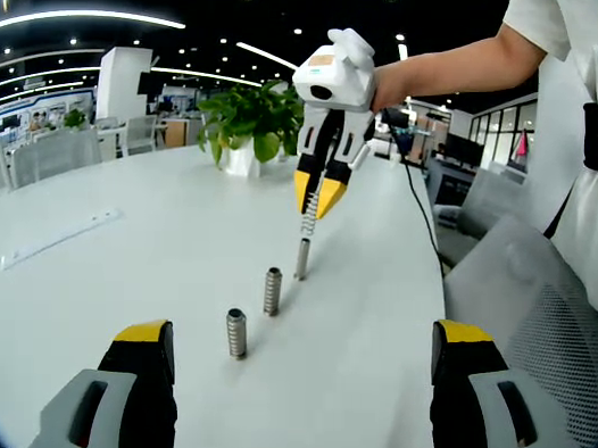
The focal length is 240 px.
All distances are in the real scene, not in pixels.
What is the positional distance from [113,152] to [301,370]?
310.3cm

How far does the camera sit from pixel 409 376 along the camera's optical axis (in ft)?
0.597

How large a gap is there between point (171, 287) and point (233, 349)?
12.5cm

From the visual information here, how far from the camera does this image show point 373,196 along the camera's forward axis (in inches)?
28.25

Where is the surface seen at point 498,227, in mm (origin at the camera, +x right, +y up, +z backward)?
(298, -7, -269)

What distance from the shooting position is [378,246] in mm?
422

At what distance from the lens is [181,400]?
0.136 m

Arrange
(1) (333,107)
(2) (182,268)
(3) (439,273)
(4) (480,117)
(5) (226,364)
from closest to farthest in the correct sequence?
1. (5) (226,364)
2. (1) (333,107)
3. (2) (182,268)
4. (3) (439,273)
5. (4) (480,117)

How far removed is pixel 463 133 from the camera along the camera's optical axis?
15.980ft

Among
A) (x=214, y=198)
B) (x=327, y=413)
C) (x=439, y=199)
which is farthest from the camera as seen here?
(x=439, y=199)

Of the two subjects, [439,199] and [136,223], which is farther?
[439,199]

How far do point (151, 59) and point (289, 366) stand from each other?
21.598 ft

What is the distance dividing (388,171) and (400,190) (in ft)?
1.294

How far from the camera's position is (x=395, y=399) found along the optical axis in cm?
16.0

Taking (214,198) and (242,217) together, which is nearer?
(242,217)

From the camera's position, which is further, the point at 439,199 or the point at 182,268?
the point at 439,199

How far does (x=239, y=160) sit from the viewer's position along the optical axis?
690mm

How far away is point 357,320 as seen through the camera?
25.3 centimetres

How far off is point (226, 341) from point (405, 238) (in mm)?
404

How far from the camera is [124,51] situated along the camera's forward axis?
322.3cm

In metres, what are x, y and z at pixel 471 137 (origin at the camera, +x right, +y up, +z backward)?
(4.350, 2.180, -4.659)

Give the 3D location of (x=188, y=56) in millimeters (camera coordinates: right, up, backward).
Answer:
(-2924, 4419, -4734)

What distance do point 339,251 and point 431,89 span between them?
0.932ft
